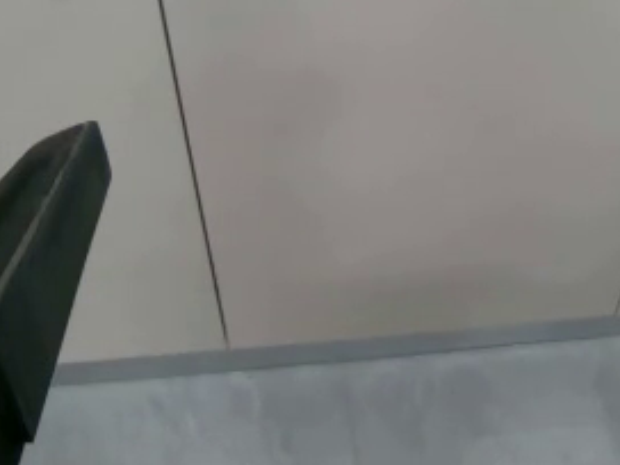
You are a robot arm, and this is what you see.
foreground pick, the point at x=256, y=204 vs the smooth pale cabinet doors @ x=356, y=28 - The smooth pale cabinet doors @ x=356, y=28
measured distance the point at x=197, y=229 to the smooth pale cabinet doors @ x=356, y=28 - 8.4 inches
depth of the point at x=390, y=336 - 28.8 inches
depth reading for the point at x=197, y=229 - 23.6 inches
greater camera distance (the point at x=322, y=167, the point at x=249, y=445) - The point at x=249, y=445
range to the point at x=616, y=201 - 25.0 inches
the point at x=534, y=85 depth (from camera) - 21.1 inches
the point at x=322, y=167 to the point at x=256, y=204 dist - 2.4 inches
